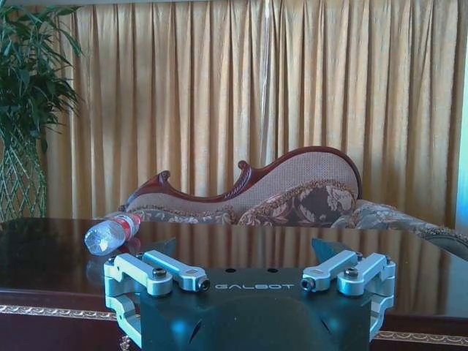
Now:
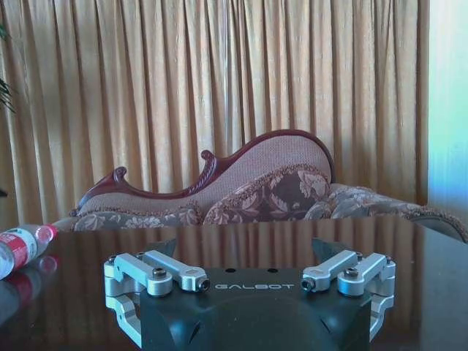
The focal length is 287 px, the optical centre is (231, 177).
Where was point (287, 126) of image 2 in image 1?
[319, 143]
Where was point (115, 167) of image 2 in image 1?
[158, 170]
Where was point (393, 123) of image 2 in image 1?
[425, 145]
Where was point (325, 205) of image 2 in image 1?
[349, 219]
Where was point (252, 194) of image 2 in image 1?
[283, 204]
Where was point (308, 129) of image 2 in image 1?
[339, 147]
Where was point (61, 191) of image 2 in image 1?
[109, 188]
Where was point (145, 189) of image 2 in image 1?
[184, 191]
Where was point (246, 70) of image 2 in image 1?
[284, 88]
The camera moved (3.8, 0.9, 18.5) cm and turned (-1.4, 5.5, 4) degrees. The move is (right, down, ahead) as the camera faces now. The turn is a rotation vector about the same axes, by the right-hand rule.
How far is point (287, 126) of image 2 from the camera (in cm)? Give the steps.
Same point in image 1: (319, 143)
Lens distortion: small
Without the rotation = (319, 143) rotated by (1.4, -5.5, -4) degrees = (287, 132)
Disparity in y = 132 - 126 = 6 px, too small to triangulate
Depth ≈ 237.5 cm
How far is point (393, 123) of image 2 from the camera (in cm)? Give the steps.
Same point in image 1: (425, 145)
Lens distortion: small
Without the rotation = (425, 145) rotated by (1.4, -5.5, -4) degrees = (385, 128)
Disparity in x = 385 - 393 = -8 px, too small to triangulate
Depth ≈ 238.8 cm
